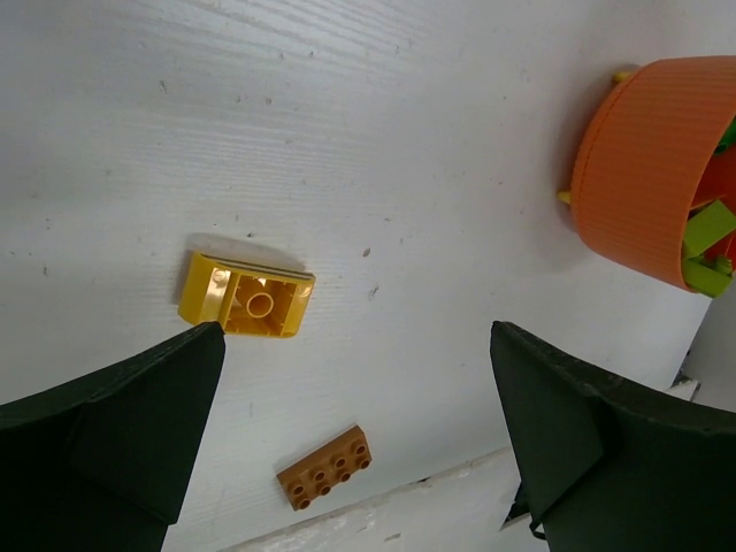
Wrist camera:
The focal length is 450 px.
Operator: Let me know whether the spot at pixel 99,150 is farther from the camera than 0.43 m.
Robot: no
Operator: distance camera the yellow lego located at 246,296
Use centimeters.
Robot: Its depth is about 21.0 cm.
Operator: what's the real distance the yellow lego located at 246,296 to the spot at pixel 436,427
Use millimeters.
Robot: roughly 223 mm
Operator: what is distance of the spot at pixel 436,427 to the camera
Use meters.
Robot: Roughly 0.368 m from the viewpoint.
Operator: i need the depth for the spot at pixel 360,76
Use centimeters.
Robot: Estimated at 21.9 cm.
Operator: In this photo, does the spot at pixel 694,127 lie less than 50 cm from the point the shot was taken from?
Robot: yes
